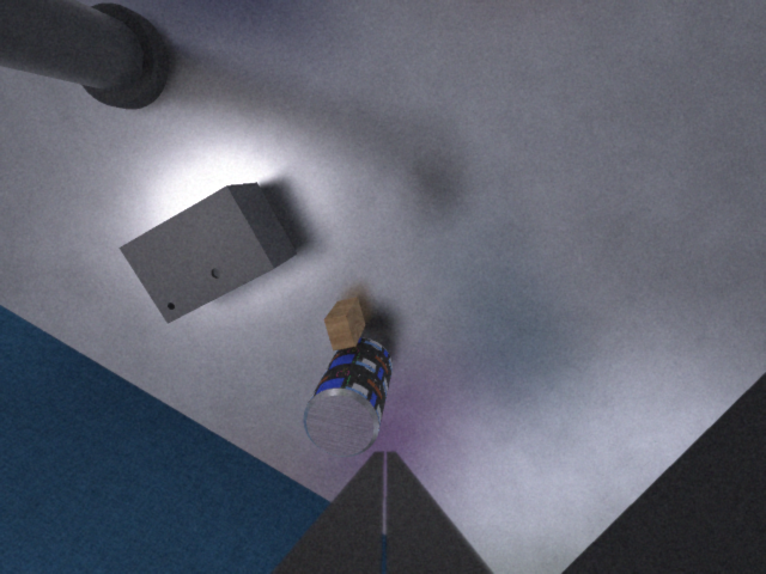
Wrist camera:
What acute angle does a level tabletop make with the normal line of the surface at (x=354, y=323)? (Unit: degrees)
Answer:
1
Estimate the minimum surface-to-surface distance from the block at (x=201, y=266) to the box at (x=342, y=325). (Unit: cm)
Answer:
6.5
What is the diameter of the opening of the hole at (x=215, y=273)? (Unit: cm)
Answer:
0.9
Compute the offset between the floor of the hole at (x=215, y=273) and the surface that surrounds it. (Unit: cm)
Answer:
0.5
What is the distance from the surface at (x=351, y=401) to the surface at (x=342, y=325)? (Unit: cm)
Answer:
7.7
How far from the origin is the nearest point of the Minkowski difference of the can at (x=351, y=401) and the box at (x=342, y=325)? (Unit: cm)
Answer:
1.1
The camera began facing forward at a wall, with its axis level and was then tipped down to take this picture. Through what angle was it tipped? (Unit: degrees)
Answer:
73
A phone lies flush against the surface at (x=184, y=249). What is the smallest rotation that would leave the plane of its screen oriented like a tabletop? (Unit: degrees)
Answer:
0
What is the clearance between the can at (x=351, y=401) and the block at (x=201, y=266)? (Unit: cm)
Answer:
10.7
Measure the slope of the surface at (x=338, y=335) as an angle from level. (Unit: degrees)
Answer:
0
